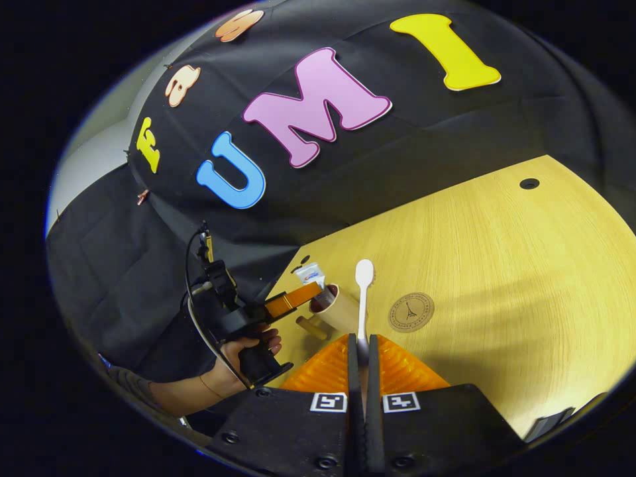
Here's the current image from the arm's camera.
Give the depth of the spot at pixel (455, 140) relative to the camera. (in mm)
approx. 420 mm
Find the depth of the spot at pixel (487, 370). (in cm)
approx. 15.3 cm
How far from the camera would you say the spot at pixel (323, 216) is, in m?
approx. 0.799 m
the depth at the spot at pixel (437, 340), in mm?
approx. 250 mm
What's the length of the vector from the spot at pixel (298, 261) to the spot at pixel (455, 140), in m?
approx. 0.782 m
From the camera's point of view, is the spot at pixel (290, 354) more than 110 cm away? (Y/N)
N
